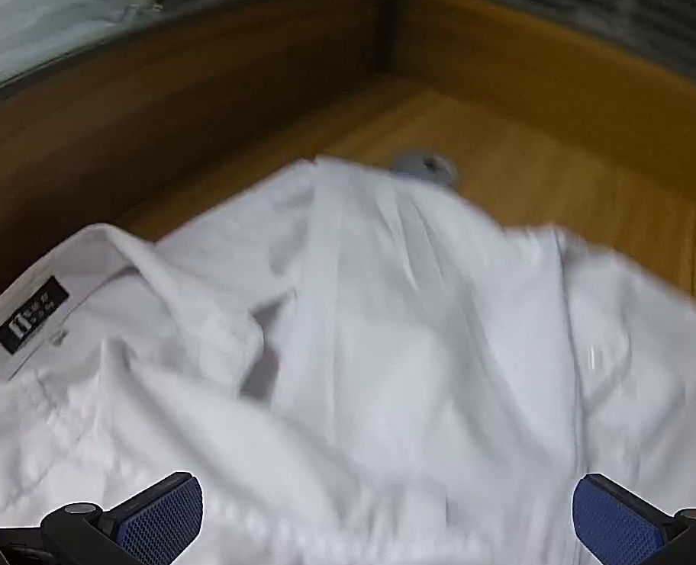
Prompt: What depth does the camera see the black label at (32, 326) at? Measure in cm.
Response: about 29.6 cm

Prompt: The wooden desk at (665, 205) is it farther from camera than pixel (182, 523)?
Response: yes

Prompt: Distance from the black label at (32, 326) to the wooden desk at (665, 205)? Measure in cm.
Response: about 52.8 cm

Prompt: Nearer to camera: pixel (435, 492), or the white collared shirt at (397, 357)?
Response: pixel (435, 492)

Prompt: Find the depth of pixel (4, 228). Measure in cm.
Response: about 31.2 cm

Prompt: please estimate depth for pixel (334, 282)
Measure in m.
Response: about 0.317 m

